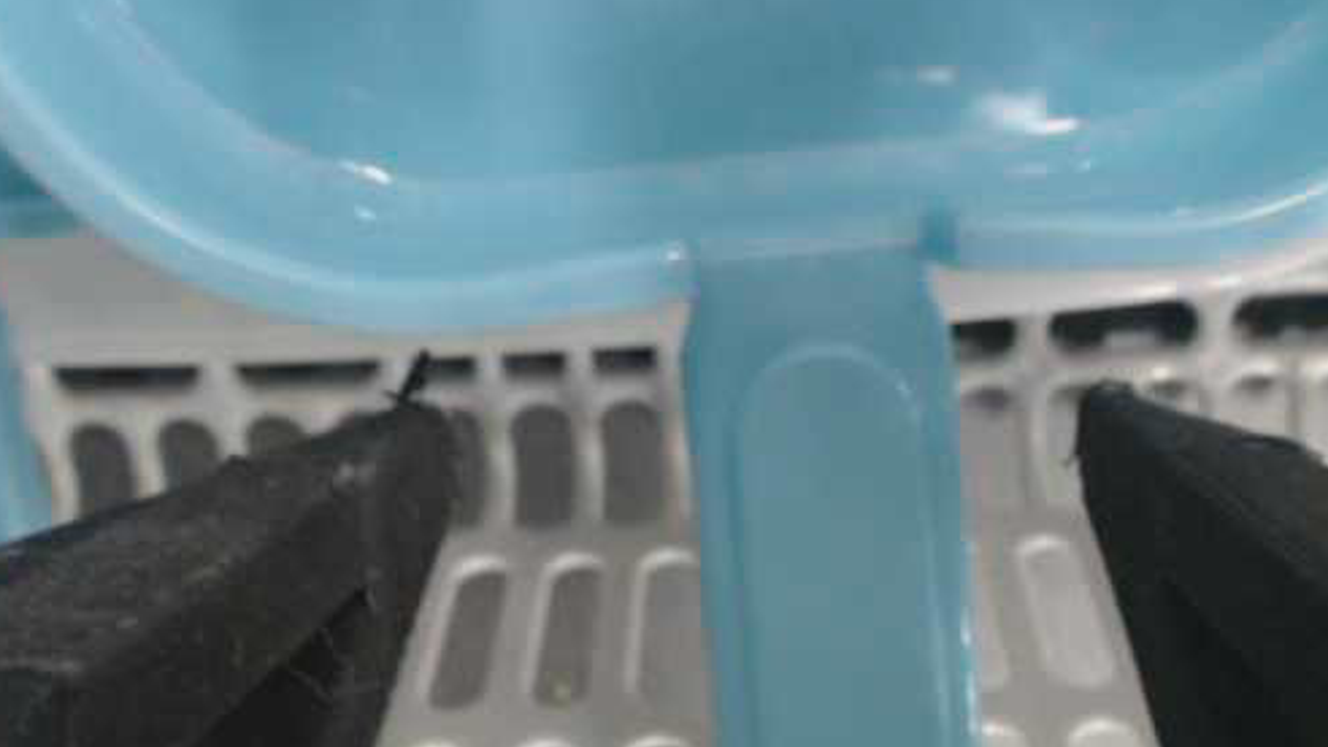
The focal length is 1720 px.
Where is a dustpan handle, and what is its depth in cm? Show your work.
Position in the image: (831, 642)
Edge pixels: (704, 615), (962, 594)
Size in pixels = √((962 - 704)² + (615 - 594)²) = 259 px
True size ≈ 2.5 cm
Distance from the camera = focal length · true size / size in pixels = 1720 · 2.5 / 259 = 16.6 cm
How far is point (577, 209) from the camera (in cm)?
17.0
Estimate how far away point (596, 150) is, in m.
0.17
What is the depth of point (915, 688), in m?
0.17
